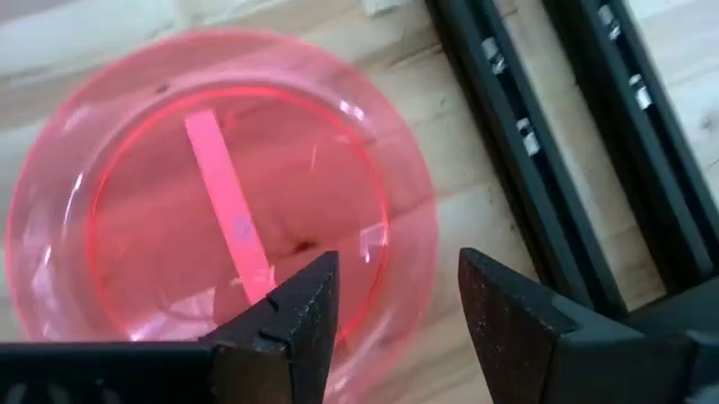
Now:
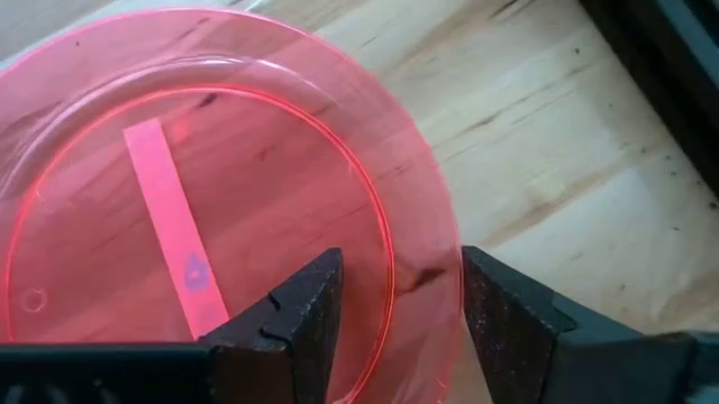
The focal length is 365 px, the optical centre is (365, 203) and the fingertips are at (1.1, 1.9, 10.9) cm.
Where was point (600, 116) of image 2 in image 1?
[451, 151]
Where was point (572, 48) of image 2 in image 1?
[439, 100]
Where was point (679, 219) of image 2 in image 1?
[491, 234]
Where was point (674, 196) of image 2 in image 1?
[490, 217]
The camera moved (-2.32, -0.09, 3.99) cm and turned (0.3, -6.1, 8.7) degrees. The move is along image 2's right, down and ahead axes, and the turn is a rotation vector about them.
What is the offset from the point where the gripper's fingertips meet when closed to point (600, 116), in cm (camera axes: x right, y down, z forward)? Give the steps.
In image 1: (451, 151)
Lens distortion: small
Corrected for the turn = (451, 151) rotated by (-0.3, 6.1, -8.7) degrees = (484, 136)
Shift in x = 484 − 600 = -116 px
Pixels from centre = 484 − 365 = 119 px
Depth = (focal length × move right − pixels from centre × move ahead) / shift = (365 × (-2.32) − 119 × 3.99) / (-116) = (-846.8 − 474.81) / (-116) = -1321.61 / (-116) = 11.4 cm
Right of the camera = (x − centre x) × depth / focal length = (600 − 365) × 11.4 / 365 = 7.3 cm
Down from the camera = (y − centre y) × depth / focal length = (116 − 203) × 11.4 / 365 = -2.7 cm
Offset = (right, down, depth) − fingertips = (7.3, -2.7, 11.4) − (1.1, 1.9, 10.9) = (6.2, -4.6, 0.5) cm
Would closing now pinch that exact spot? no
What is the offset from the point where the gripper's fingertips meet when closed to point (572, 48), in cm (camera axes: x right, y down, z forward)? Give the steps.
In image 1: (439, 100)
Lens distortion: small
Corrected for the turn = (439, 100) rotated by (-0.3, 6.1, -8.7) degrees = (463, 86)
Shift in x = 463 − 572 = -109 px
Pixels from centre = 463 − 365 = 98 px
Depth = (focal length × move right − pixels from centre × move ahead) / shift = (365 × (-2.32) − 98 × 3.99) / (-109) = (-846.8 − 391.02) / (-109) = -1237.82 / (-109) = 11.4 cm
Right of the camera = (x − centre x) × depth / focal length = (572 − 365) × 11.4 / 365 = 6.5 cm
Down from the camera = (y − centre y) × depth / focal length = (48 − 203) × 11.4 / 365 = -4.8 cm
Offset = (right, down, depth) − fingertips = (6.5, -4.8, 11.4) − (1.1, 1.9, 10.9) = (5.4, -6.7, 0.5) cm
Would closing now pinch that exact spot? no
